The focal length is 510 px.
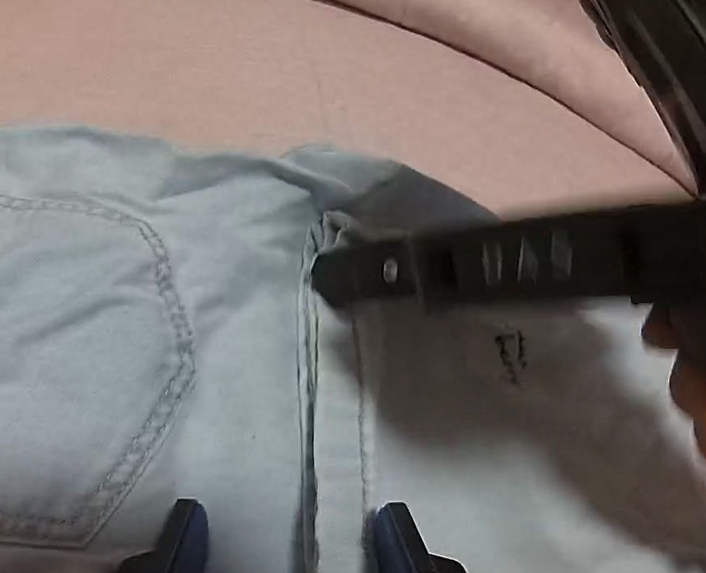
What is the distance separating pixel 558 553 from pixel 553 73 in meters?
0.496

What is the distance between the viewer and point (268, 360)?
135mm

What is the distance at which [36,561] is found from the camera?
0.260ft

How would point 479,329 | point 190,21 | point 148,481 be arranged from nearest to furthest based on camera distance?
1. point 148,481
2. point 479,329
3. point 190,21

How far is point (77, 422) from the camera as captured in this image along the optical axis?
101mm

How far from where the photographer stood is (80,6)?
10.74 inches

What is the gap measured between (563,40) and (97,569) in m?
0.594

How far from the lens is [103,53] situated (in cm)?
23.4

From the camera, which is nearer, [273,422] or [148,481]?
[148,481]

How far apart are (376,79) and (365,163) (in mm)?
176

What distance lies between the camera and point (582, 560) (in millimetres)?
132

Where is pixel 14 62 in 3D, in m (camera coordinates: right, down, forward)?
(-0.164, -0.126, 0.204)

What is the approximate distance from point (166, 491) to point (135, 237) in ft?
0.235

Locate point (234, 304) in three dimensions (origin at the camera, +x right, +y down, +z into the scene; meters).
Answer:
(-0.033, 0.005, 0.140)

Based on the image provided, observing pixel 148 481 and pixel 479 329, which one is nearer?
pixel 148 481

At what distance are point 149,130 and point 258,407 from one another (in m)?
0.136

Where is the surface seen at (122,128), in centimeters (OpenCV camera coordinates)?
(-9.2, -7.0, 19.2)

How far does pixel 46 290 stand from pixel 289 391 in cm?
7.0

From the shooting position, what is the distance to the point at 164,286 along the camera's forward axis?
131mm

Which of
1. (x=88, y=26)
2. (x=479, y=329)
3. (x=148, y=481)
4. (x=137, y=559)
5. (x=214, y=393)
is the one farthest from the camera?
(x=88, y=26)

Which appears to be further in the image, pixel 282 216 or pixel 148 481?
pixel 282 216

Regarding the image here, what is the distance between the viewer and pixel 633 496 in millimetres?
158

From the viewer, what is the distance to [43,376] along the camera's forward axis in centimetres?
10.3
